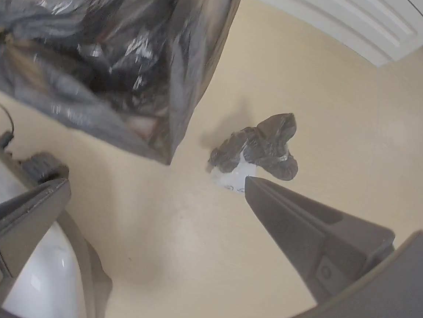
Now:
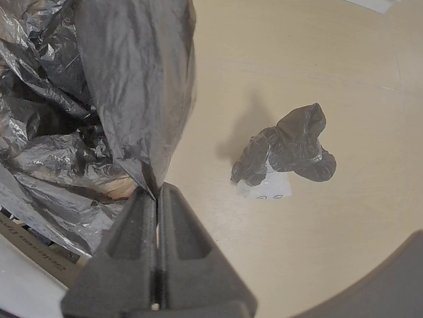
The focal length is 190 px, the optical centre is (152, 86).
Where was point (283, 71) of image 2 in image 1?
[273, 89]
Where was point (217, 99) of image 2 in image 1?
[212, 95]
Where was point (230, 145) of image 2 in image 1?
[213, 137]
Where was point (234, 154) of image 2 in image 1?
[214, 145]
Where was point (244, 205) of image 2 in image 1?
[212, 192]
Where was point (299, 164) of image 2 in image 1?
[267, 160]
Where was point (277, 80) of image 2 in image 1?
[267, 94]
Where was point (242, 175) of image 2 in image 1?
[218, 160]
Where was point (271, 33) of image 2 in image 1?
[272, 54]
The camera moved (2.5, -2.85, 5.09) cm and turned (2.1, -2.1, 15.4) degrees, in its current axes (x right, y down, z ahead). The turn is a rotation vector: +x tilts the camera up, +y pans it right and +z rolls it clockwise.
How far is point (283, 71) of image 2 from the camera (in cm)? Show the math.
Match in image 1: (273, 89)
Lens distortion: too large to triangulate
Depth ≈ 36.4 cm
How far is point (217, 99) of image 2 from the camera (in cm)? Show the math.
Match in image 1: (212, 95)
Lens distortion: small
Corrected for the turn = (212, 95) rotated by (-2.1, 2.1, -15.4) degrees = (221, 85)
Disparity in y = 85 - 99 = -14 px
Pixels from centre = 85 - 86 = -1 px
Depth = (focal length · move down - pixels from centre · move ahead) / disparity = (190 · (-2.85) - (-1) · 5.09) / (-14) = (-541.5 - (-5.09)) / (-14) = -536.41 / (-14) = 38.3 cm
